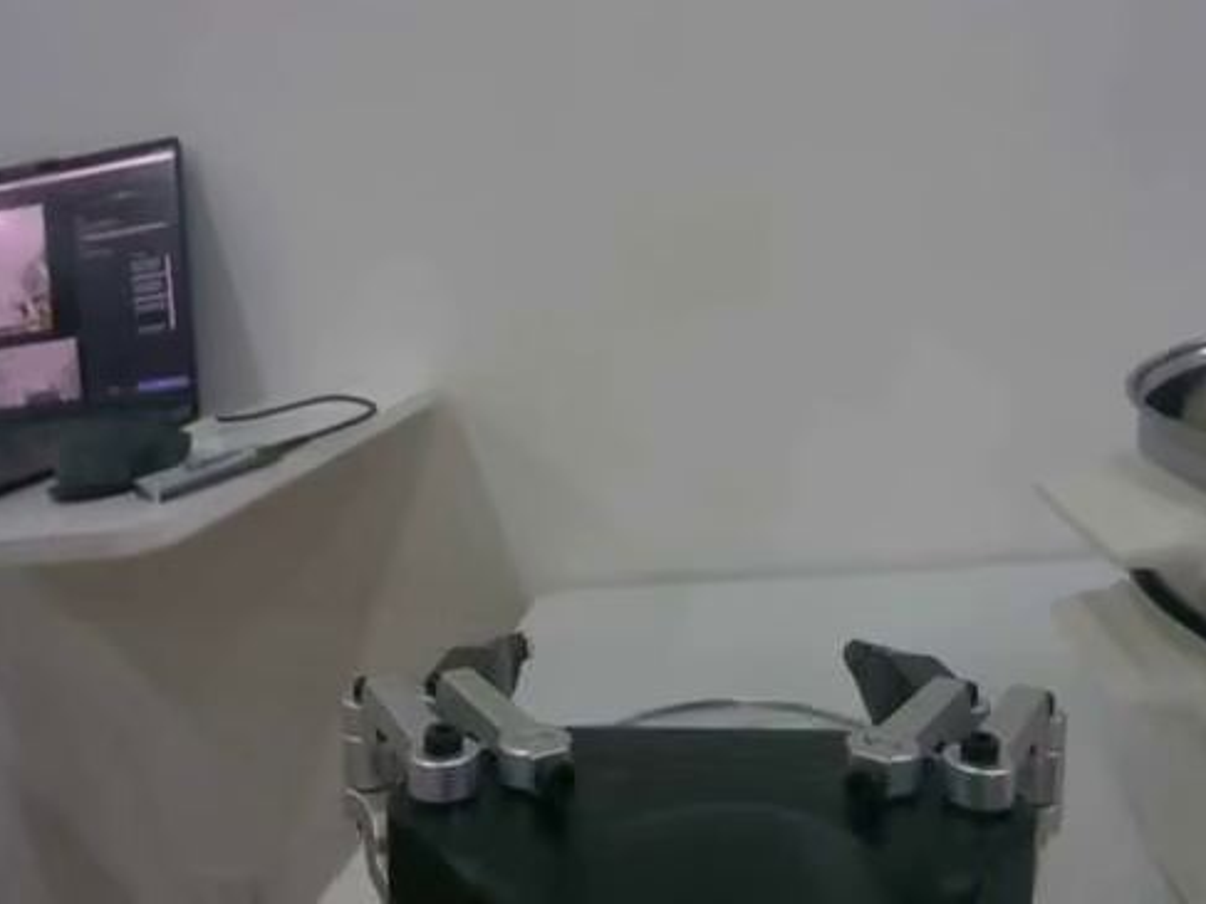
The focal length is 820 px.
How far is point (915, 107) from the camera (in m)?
0.616
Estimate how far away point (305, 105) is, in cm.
71.6
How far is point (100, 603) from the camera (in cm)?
90.6
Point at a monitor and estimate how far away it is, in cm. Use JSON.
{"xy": [28, 256], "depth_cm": 77.8}
